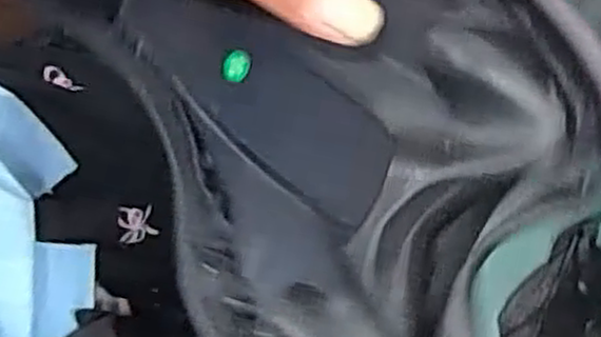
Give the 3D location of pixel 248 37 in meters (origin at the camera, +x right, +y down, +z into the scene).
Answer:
(-0.018, -0.045, 0.280)

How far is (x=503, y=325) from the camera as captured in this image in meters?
0.32

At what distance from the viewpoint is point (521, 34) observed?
223 millimetres

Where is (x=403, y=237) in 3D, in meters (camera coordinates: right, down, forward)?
(0.029, 0.019, 0.228)

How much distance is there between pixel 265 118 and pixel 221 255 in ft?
0.16

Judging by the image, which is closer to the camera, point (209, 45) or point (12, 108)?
point (209, 45)

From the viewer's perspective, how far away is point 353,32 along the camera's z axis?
0.24m

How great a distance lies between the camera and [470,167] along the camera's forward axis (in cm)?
22.0

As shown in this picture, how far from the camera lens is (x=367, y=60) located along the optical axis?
0.808 ft

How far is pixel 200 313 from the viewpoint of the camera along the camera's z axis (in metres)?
0.28

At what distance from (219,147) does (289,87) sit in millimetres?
33

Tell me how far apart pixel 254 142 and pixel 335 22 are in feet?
0.18

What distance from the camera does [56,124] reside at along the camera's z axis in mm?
499

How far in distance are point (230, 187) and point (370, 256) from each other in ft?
0.22

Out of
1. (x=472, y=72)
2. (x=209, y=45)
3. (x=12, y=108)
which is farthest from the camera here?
(x=12, y=108)

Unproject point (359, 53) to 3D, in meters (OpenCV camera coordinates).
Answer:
(0.018, -0.035, 0.247)

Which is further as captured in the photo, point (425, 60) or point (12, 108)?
point (12, 108)

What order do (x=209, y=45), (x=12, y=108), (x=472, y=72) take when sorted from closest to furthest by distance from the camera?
(x=472, y=72) → (x=209, y=45) → (x=12, y=108)

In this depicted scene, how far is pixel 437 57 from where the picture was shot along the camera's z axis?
22.0 centimetres

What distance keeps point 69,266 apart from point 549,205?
350 millimetres

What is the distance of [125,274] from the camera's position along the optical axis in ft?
1.74

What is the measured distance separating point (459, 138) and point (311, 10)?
59 millimetres
